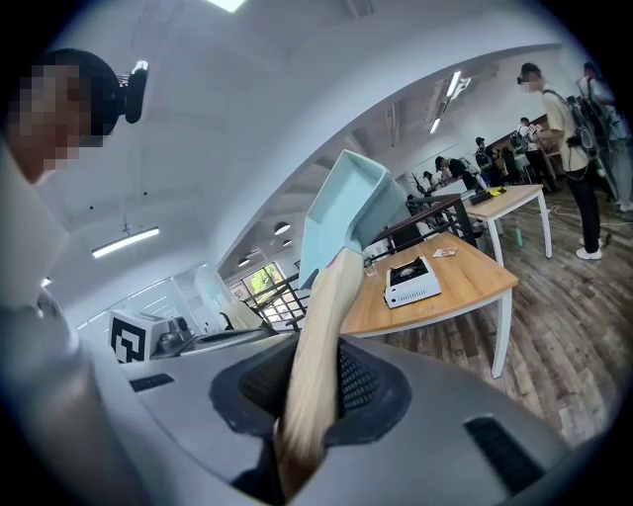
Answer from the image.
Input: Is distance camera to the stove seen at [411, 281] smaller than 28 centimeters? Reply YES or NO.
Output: NO
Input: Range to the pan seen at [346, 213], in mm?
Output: roughly 221 millimeters
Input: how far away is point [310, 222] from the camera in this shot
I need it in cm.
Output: roughly 27.8 centimeters
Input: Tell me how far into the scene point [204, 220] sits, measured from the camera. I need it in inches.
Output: roughly 120.1 inches
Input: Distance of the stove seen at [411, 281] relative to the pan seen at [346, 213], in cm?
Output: roughly 64.2 centimeters
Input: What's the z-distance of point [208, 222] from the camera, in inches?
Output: roughly 118.6 inches
